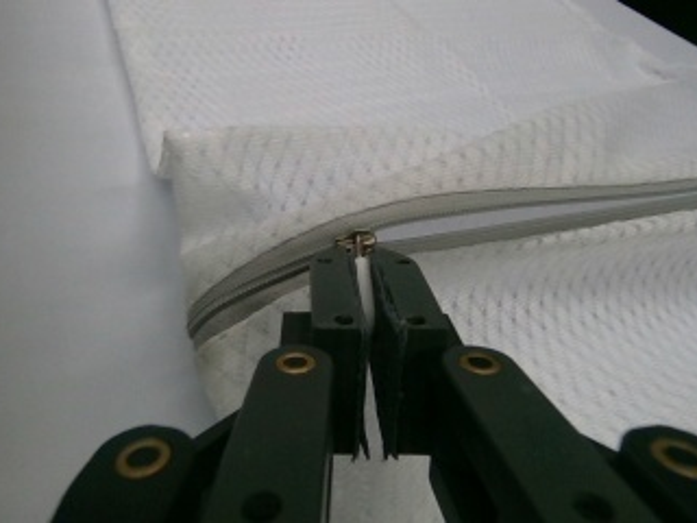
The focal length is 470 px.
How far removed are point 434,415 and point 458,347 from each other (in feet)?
0.038

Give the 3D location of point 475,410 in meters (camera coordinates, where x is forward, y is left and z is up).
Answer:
(0.062, -0.016, -0.019)

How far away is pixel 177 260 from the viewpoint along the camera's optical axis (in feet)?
0.502

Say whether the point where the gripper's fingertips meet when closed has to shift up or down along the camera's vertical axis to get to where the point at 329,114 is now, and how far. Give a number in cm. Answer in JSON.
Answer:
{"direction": "up", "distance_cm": 7.9}

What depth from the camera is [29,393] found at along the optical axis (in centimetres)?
11.5

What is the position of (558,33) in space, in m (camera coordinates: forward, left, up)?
(0.372, -0.160, 0.174)

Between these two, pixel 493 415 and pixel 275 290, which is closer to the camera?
pixel 493 415

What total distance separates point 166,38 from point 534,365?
0.234 m

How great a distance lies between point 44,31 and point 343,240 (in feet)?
0.696

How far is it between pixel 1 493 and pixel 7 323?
0.152 ft

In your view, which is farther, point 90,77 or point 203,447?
point 90,77

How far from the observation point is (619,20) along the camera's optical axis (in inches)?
16.92

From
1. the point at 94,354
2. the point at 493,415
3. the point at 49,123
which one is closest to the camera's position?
the point at 493,415

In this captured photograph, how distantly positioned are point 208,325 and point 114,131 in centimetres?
11.8

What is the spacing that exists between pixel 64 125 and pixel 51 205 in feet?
0.155

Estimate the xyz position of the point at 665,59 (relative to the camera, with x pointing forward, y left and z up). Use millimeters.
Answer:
(385, -246, 157)

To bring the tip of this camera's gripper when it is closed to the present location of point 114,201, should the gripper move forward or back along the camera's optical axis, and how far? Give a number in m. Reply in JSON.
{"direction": "forward", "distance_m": 0.049}

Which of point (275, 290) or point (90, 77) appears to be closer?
point (275, 290)

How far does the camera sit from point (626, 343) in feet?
0.552

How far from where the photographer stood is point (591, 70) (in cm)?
33.9

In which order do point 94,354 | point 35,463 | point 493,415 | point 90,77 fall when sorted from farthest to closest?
1. point 90,77
2. point 94,354
3. point 35,463
4. point 493,415

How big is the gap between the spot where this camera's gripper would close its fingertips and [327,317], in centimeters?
3.3

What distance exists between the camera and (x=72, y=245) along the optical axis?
0.147 m

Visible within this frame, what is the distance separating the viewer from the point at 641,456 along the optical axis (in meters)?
0.059

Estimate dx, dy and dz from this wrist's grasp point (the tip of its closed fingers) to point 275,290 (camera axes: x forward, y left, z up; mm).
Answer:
(7, 20, 0)

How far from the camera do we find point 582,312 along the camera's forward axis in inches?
6.64

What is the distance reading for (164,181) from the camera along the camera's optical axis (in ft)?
0.574
